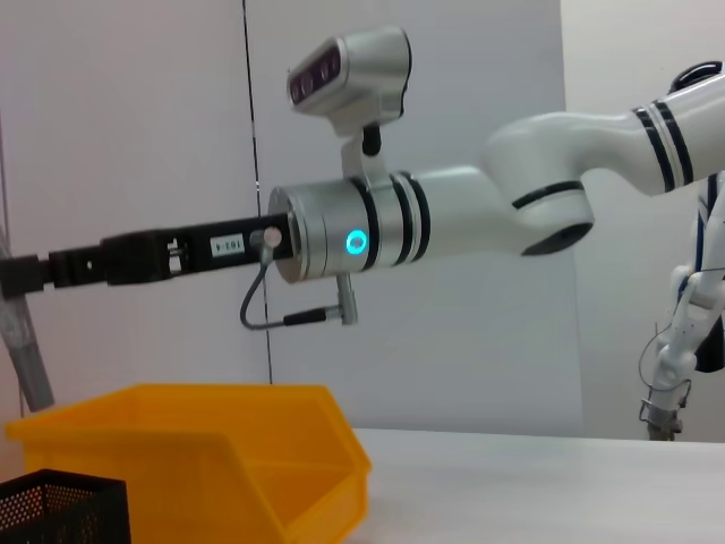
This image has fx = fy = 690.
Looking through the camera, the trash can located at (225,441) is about 41.2 cm away.
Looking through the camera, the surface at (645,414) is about 192.6 cm away.
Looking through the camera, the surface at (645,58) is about 219.9 cm away.
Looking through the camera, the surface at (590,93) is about 224.1 cm away.
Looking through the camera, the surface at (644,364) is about 195.9 cm away.
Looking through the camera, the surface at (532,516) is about 54.4 cm away.
